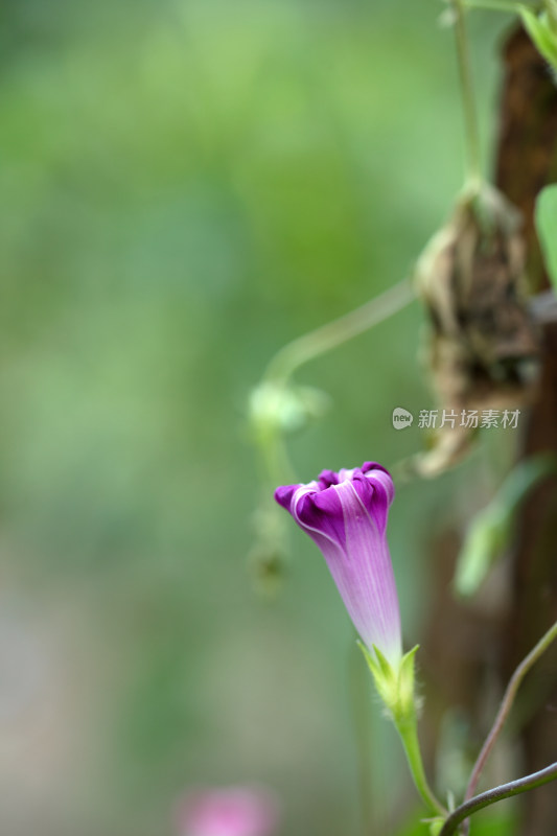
Distance, the green calyx located at column 394, row 682 to the flower tube located at column 354, row 546 (cm)? Leave out the unit.
Answer:
3.0
Determine the length of the green calyx located at column 394, row 682. In cm, please. Leave out the unit.
Answer:
1.7
what length is the flower tube
In cm, please. Leave out the unit.
Answer:
4.2
